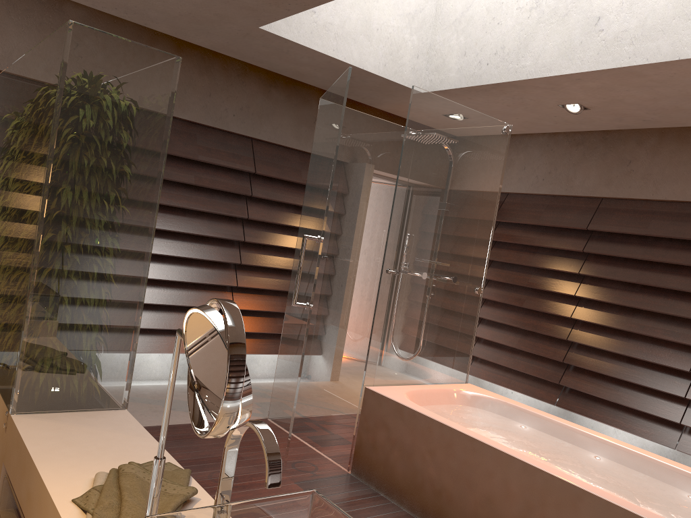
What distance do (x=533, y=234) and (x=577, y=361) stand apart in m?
1.21

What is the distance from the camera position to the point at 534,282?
5.38m

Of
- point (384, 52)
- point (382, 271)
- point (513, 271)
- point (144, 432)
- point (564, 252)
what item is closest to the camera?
point (144, 432)

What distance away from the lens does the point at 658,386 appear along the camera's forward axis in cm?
444

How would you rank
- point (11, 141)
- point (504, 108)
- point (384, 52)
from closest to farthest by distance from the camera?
point (11, 141), point (384, 52), point (504, 108)

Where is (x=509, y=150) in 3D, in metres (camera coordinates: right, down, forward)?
(1.59, -1.06, 5.82)

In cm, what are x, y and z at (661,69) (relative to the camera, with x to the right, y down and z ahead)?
(173, -104, 327)

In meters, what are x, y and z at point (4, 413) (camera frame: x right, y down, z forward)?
(-1.08, 0.49, 1.89)

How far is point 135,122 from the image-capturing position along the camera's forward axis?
6.31ft

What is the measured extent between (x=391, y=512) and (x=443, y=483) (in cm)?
32

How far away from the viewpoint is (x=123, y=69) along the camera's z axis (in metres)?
1.88

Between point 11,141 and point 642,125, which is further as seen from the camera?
point 642,125

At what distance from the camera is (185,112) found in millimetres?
4566

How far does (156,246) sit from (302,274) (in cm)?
150

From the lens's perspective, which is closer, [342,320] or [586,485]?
[586,485]

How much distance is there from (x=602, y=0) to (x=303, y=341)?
261cm

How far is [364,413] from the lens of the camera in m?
3.34

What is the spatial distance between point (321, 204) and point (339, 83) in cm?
69

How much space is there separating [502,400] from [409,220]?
123 cm

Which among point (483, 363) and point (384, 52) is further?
point (483, 363)

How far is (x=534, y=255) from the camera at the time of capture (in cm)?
544

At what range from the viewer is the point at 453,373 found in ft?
12.6

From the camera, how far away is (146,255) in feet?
6.57
